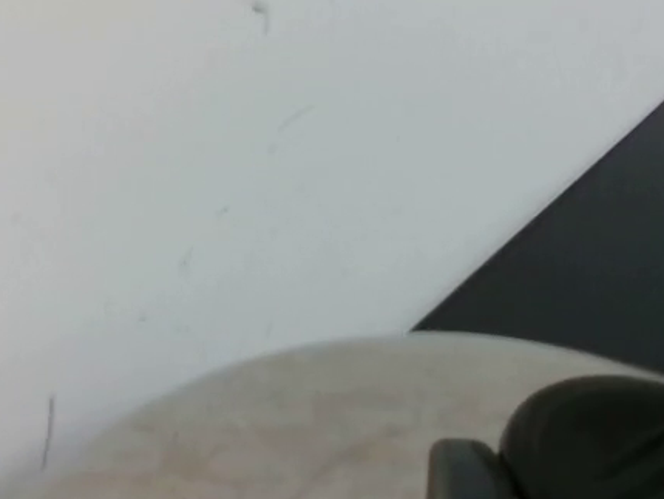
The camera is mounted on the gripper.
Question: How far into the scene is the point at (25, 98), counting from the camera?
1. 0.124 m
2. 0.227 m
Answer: 2

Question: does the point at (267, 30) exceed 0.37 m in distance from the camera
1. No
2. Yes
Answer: 1

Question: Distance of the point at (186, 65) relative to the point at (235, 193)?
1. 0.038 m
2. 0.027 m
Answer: 1

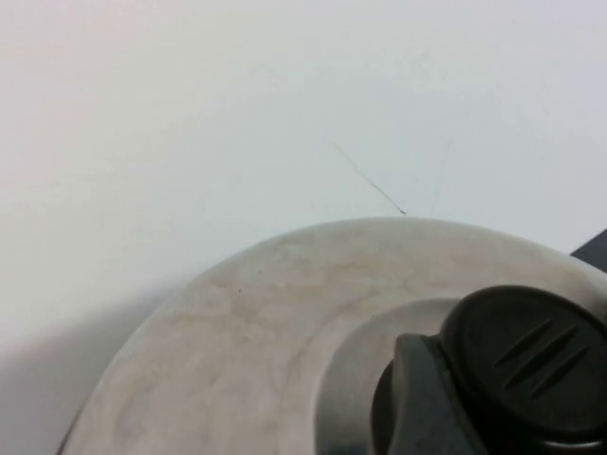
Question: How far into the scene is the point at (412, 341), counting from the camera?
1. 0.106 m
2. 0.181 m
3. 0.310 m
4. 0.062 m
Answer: 1

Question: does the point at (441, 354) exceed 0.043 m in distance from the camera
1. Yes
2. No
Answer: 1

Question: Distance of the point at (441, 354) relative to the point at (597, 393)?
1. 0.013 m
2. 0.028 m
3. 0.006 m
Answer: 2

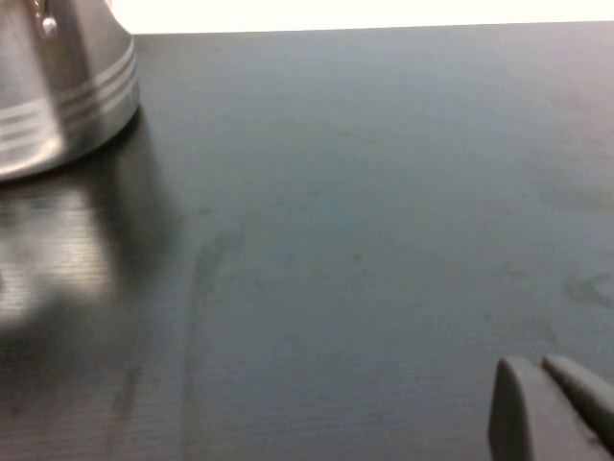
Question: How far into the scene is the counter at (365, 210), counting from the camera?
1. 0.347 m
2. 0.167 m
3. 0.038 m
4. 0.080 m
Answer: 1

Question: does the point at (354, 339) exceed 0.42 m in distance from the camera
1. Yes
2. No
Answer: 2

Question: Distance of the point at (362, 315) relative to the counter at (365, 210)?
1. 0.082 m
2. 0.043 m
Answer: 1

